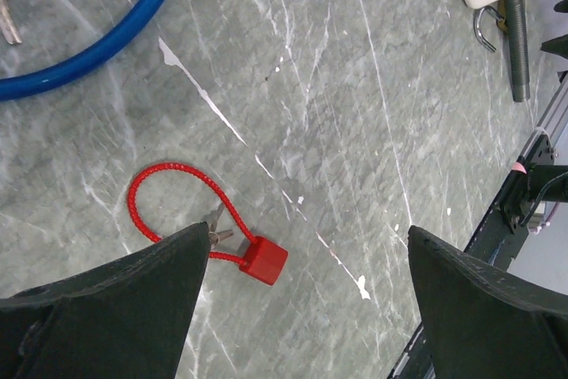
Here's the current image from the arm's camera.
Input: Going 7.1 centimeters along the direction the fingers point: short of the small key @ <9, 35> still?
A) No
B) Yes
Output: B
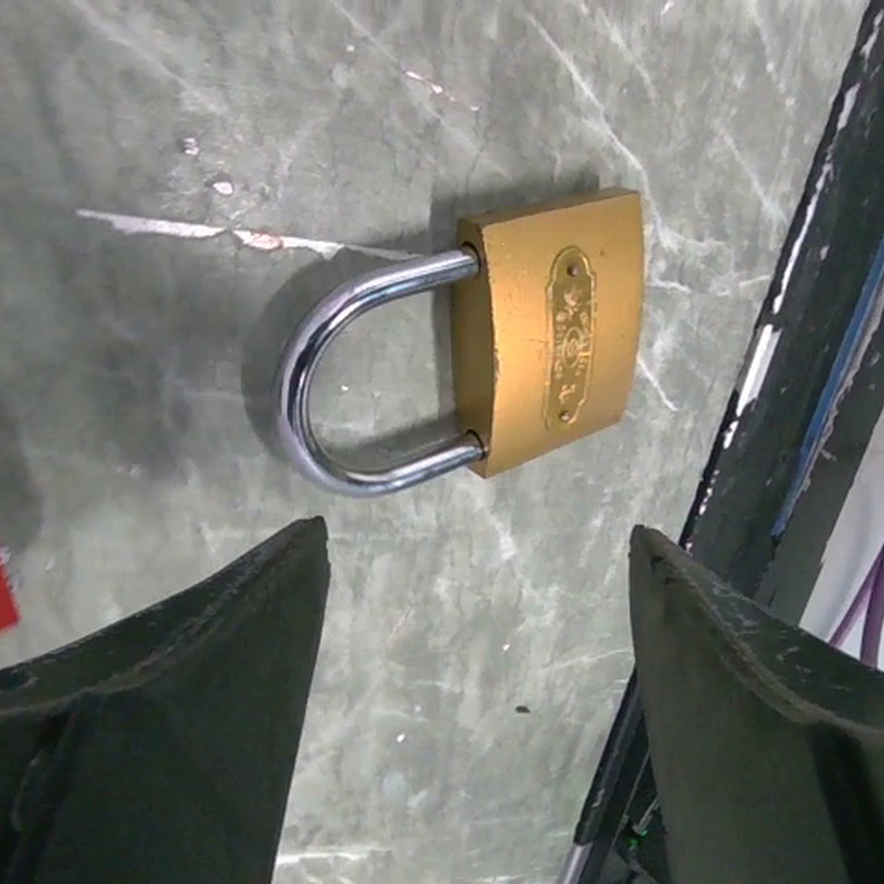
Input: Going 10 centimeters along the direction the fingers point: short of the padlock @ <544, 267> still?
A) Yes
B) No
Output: B
